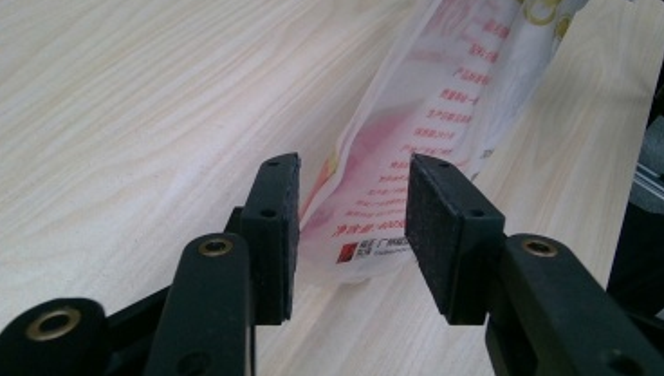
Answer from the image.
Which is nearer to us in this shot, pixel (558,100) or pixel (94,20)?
pixel (94,20)
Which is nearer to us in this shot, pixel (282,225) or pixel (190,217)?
pixel (282,225)
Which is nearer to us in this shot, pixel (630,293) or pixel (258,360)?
pixel (258,360)
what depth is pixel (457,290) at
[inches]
around 3.4 inches
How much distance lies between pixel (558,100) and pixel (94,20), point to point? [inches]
around 13.6 inches
